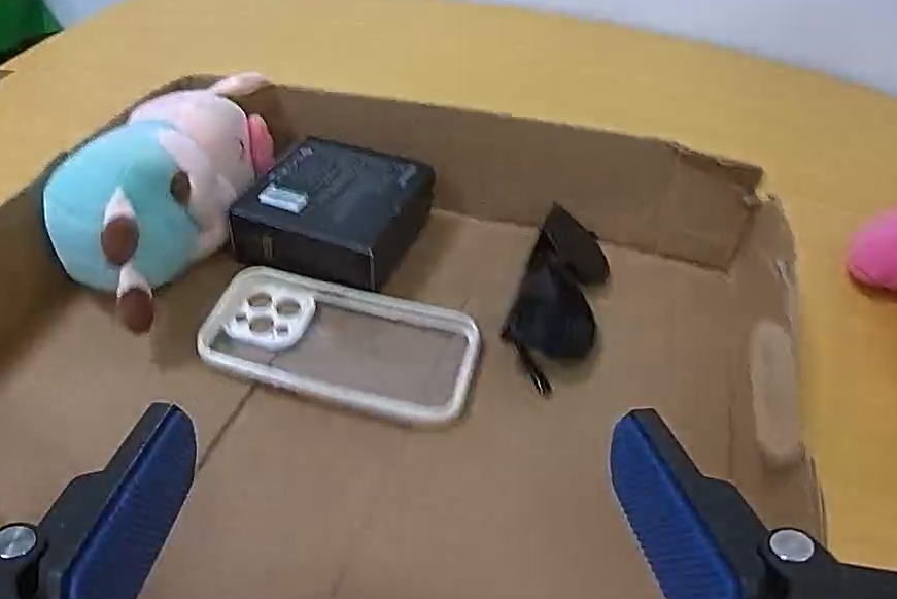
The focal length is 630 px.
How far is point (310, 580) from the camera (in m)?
0.244
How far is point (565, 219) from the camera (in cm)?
41.1
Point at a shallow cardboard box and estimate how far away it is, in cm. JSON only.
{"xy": [706, 184], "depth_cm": 38.4}
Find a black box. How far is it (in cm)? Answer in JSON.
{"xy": [336, 204], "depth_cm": 38.7}
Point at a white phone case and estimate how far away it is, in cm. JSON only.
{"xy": [341, 343], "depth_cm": 35.7}
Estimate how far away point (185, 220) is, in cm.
36.4
